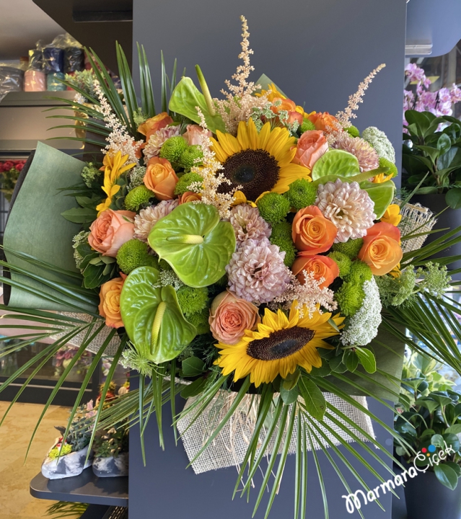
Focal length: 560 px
<question>I'm trying to tell which is farther from the camera, the sunflower located at column 278, row 346 or the plant pot located at column 66, row 465.</question>
<answer>The plant pot.</answer>
<question>Tell me how wide the white astilbe located at column 240, row 91 is. Report lengths in cm. No need to be exact. Spell it out.</question>
<answer>Five centimetres.</answer>
<question>Measure the plant pot located at column 66, row 465 for me, longest side. Report lengths in cm. No need to be exact. Spell it out.</question>
<answer>Nine centimetres.</answer>
